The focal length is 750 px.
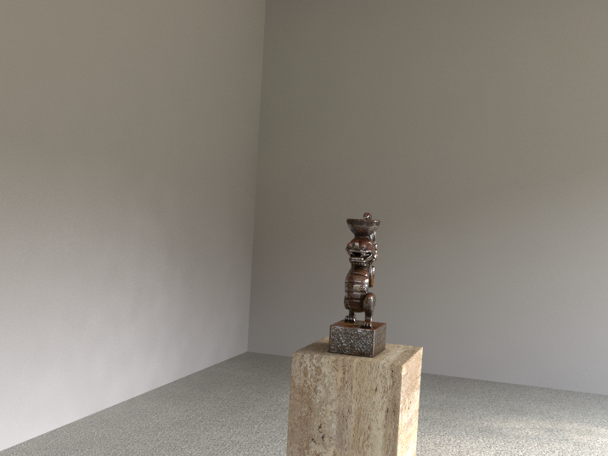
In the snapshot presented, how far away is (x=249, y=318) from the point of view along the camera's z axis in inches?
227

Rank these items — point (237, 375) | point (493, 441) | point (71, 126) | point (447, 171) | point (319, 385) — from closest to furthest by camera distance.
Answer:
point (319, 385), point (71, 126), point (493, 441), point (237, 375), point (447, 171)

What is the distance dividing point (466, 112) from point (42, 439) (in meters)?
3.50

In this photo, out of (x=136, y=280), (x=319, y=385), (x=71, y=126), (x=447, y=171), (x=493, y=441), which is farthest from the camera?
(x=447, y=171)

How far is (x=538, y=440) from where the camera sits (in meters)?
3.82

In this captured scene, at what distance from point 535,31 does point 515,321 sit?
194cm

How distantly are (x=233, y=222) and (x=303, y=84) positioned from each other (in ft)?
3.86

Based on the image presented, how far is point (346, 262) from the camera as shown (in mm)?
5532

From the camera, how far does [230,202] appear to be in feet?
17.4

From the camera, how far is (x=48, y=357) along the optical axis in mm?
3370

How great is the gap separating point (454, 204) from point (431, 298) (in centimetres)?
68

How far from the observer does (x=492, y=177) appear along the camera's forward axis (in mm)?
5232

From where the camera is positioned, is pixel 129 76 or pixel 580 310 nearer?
pixel 129 76

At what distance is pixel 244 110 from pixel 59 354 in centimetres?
256

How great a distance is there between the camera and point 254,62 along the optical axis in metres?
5.58

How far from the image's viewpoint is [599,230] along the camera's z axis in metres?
5.03

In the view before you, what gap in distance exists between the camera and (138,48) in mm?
3998

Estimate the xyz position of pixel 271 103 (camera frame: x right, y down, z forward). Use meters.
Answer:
(-0.25, -0.94, 5.71)

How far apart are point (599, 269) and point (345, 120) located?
2011 millimetres

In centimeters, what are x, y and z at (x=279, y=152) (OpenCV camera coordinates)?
(-18, -57, 569)

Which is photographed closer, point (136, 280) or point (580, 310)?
point (136, 280)

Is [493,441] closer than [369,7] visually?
Yes

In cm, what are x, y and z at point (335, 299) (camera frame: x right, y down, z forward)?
(23, 53, 556)
